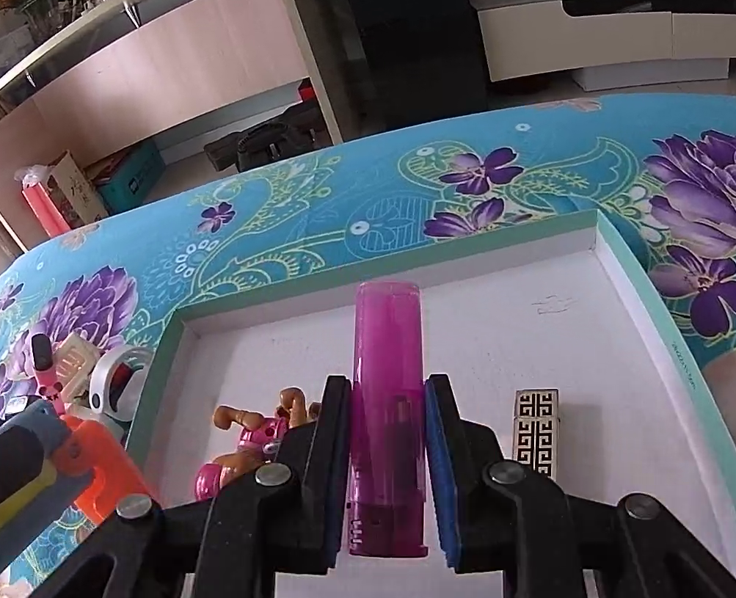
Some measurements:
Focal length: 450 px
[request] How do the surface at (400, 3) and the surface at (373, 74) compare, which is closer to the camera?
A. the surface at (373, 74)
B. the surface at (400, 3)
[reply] B.
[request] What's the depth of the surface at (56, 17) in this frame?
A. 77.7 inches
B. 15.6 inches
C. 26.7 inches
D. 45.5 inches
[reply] D.
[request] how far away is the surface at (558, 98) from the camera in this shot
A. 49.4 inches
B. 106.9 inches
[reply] A.
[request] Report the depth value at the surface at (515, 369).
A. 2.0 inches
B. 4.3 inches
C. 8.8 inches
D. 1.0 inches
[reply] C.
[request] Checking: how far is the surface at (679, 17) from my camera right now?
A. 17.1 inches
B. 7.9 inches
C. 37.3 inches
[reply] C.
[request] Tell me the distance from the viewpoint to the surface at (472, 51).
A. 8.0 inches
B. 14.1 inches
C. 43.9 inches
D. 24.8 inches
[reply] C.
